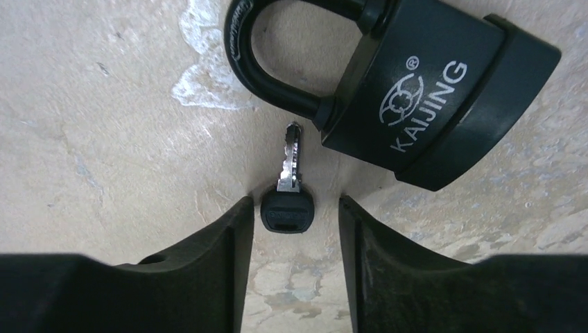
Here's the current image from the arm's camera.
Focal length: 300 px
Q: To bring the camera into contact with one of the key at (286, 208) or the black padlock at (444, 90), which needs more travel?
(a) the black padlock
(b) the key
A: b
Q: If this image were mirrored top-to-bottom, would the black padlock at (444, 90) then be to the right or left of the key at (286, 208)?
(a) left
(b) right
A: b
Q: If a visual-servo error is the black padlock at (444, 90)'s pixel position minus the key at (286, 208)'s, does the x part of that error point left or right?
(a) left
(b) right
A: b
